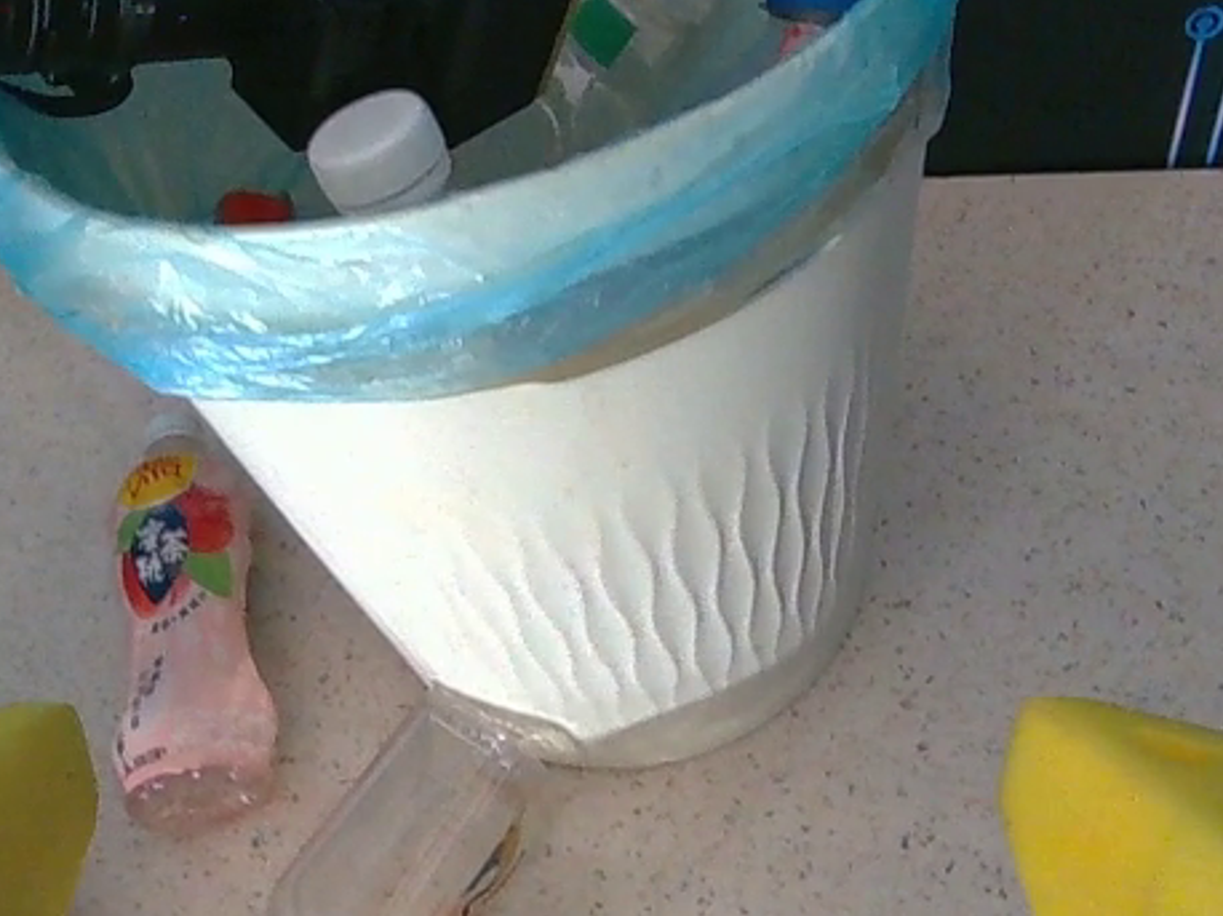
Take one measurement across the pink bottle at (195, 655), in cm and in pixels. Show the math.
Physical size ≈ 17.7 cm
Opposite edges: (194, 824), (198, 442)
Apparent size = √((198 − 194)² + (824 − 442)²) = 382 px
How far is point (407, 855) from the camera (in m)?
0.369
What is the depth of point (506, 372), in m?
0.222
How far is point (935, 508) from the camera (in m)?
0.461
